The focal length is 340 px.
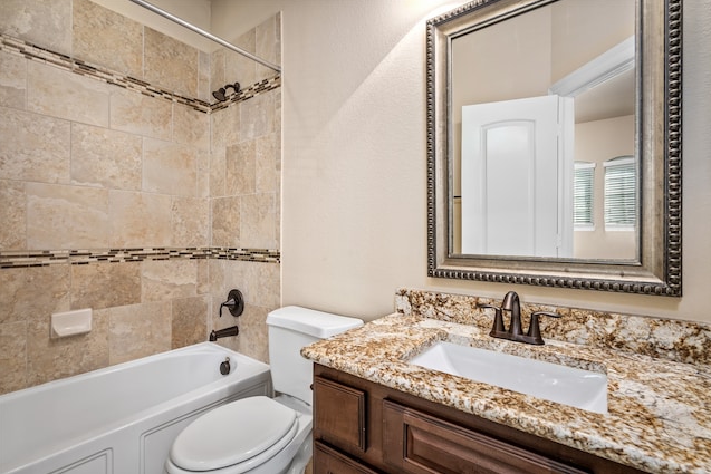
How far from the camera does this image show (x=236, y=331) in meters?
2.03

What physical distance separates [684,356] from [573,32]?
37.2 inches

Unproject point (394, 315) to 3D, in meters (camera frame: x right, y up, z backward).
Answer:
(0.15, -0.30, -1.30)

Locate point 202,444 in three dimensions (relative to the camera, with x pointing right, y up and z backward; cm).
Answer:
(-52, -71, -114)

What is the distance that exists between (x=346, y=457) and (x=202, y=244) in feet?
5.80

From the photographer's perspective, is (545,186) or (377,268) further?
(377,268)

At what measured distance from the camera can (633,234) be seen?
0.90 meters

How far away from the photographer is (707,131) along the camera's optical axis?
32.1 inches

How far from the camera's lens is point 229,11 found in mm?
2132

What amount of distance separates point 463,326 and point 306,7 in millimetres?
1669

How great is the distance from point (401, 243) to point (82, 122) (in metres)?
1.70

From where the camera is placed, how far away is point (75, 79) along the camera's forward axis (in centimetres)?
166

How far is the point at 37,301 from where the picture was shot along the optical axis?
156cm

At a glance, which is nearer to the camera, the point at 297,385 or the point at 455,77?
the point at 455,77

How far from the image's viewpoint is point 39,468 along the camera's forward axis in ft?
3.55

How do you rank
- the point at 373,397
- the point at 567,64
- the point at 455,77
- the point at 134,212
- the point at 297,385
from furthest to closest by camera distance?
the point at 134,212 > the point at 297,385 > the point at 455,77 > the point at 567,64 > the point at 373,397

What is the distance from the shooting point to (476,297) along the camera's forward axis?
1168 millimetres

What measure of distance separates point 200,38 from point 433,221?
80.5 inches

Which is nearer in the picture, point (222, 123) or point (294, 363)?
point (294, 363)

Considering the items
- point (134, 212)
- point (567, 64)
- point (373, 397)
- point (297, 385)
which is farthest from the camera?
point (134, 212)

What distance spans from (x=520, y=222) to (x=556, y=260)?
0.52ft

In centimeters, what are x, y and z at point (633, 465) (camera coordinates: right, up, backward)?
(41, -34, -50)

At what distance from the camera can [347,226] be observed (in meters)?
1.53
